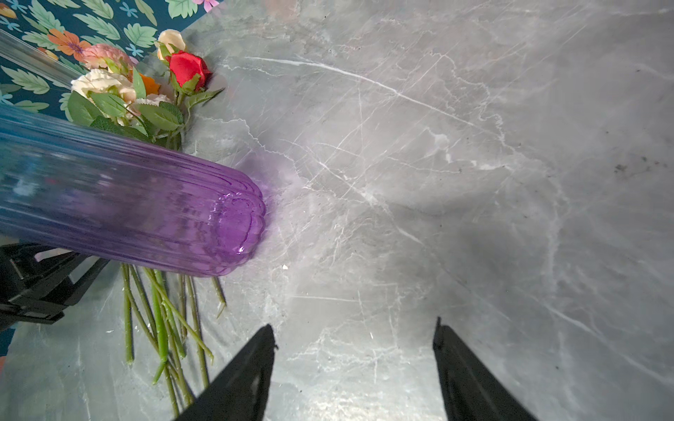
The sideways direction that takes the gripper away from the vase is right.
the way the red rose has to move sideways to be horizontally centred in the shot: right.
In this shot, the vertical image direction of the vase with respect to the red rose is down.
